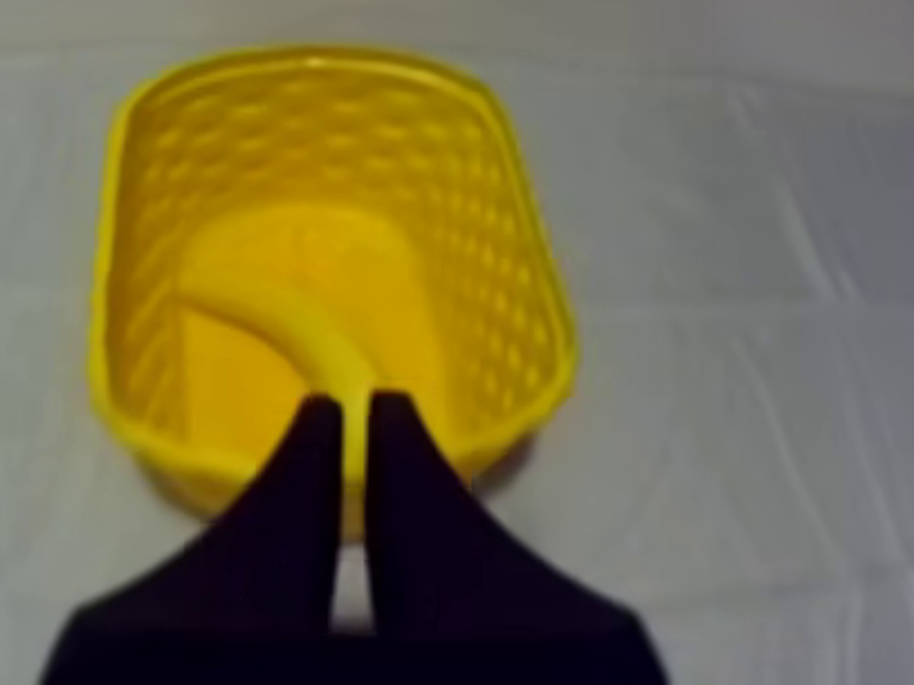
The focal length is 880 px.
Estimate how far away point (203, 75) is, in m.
0.393
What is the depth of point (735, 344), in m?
0.458
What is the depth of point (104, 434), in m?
0.386
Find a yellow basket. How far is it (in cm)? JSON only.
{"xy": [324, 261], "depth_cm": 46.1}
